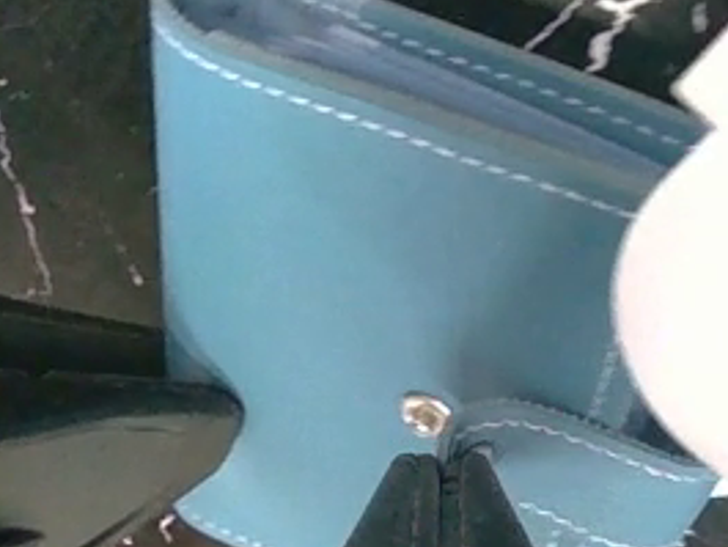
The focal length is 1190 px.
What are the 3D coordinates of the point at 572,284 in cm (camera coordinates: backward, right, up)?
(-13.6, 2.4, -0.1)

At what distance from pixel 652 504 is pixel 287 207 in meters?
0.059

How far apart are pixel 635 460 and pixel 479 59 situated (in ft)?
0.171

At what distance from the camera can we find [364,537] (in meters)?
0.111

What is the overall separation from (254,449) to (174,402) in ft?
0.056

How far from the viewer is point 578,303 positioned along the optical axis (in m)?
0.137

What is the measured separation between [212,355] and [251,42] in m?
0.054

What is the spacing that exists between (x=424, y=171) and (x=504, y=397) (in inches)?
1.36

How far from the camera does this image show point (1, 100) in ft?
0.621

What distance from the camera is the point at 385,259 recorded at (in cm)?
14.6

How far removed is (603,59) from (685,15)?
12mm

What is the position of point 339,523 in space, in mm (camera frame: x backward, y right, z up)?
(-189, -4, -40)

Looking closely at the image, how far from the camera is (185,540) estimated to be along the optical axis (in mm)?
244

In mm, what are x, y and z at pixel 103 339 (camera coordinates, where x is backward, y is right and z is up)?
(-188, -40, -10)

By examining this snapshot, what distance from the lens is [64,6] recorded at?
17.2cm

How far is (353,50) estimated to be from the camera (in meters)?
0.143

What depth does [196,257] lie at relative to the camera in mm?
163

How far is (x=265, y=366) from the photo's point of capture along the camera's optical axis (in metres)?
0.173
